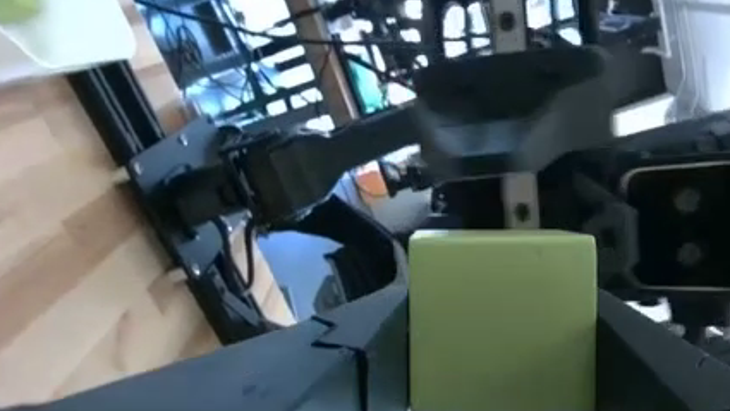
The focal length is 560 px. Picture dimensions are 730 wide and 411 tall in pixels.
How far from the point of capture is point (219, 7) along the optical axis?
278.5cm

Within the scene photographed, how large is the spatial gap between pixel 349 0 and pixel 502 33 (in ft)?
5.91

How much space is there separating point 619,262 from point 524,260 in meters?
0.11

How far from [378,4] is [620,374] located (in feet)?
6.47

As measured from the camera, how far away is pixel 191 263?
0.56 m

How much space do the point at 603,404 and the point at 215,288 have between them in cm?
53.9

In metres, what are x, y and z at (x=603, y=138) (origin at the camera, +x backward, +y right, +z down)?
(-0.155, 0.070, -0.020)

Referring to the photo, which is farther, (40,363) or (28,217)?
(28,217)

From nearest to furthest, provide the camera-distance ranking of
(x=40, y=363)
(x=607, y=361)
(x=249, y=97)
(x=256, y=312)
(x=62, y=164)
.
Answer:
1. (x=607, y=361)
2. (x=40, y=363)
3. (x=62, y=164)
4. (x=256, y=312)
5. (x=249, y=97)

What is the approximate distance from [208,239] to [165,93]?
18.9 cm

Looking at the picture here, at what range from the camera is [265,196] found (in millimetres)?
541

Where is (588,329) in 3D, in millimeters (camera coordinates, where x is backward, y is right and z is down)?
(-89, 37, 21)

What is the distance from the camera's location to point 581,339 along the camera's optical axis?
89 mm

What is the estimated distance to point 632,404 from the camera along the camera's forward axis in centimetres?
7.7

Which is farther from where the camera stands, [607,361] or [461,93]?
[461,93]

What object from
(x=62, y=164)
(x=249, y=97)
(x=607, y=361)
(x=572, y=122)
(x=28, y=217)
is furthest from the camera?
(x=249, y=97)

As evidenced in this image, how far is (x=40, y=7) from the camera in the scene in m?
0.46

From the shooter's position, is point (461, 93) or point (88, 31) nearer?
point (461, 93)

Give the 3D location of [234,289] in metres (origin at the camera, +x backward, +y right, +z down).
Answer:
(-0.621, -0.138, 0.091)

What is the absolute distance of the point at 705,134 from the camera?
0.727 feet

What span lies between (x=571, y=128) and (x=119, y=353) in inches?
16.68

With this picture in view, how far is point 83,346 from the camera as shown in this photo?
43.0cm

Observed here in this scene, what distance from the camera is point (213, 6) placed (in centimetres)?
277.1
